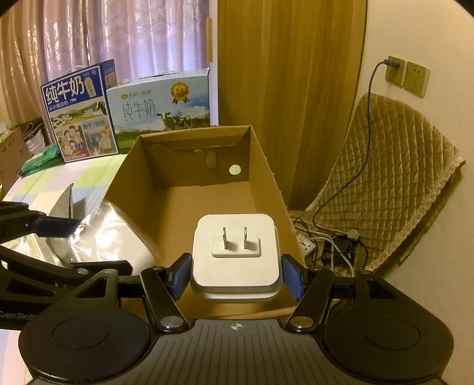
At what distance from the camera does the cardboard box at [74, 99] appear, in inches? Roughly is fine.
17 in

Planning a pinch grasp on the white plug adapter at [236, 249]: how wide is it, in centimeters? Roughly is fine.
5 cm

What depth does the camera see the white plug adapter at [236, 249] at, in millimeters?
132 mm

